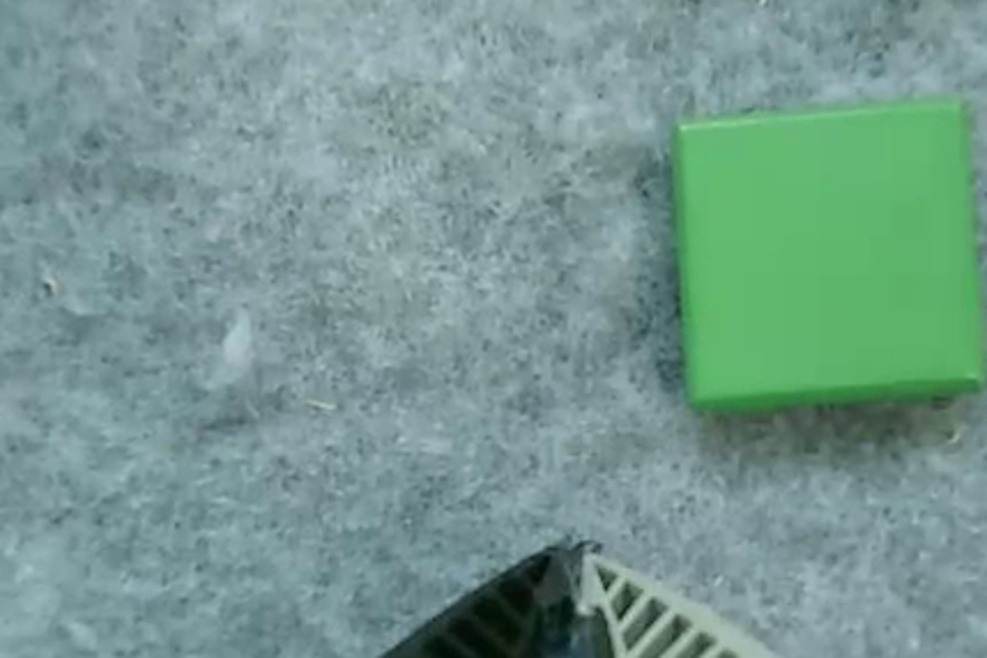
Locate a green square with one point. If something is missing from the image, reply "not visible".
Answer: column 831, row 256
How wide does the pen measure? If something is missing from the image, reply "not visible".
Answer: not visible
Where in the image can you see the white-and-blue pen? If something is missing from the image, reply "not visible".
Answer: not visible
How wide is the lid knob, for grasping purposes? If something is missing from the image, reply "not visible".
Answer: not visible
